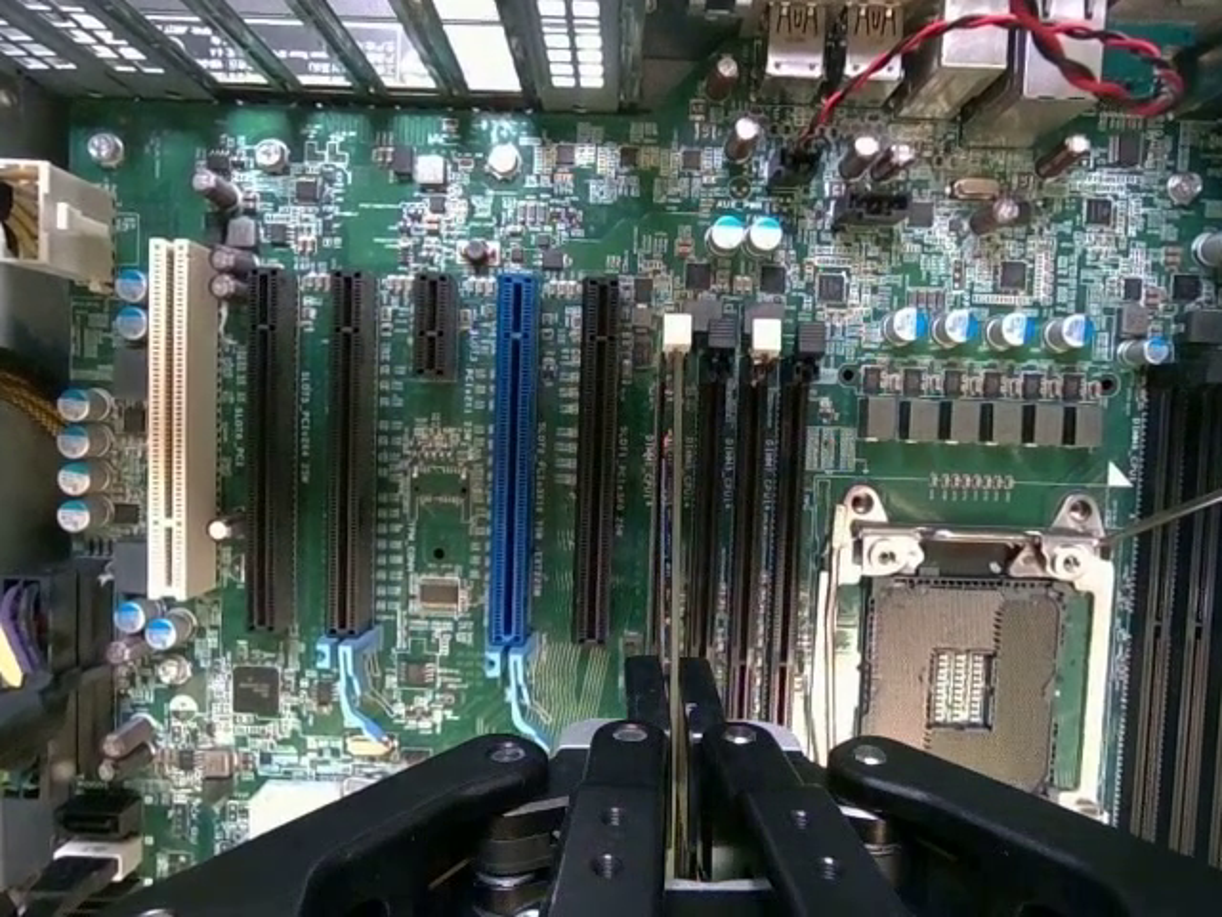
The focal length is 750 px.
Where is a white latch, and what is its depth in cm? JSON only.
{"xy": [674, 329], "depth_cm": 17.3}
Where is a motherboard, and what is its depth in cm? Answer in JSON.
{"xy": [449, 516], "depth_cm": 19.3}
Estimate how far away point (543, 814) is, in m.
0.101
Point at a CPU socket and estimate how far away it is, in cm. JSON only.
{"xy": [963, 681], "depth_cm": 19.2}
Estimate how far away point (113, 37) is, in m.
0.158
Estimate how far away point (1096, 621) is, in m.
0.191
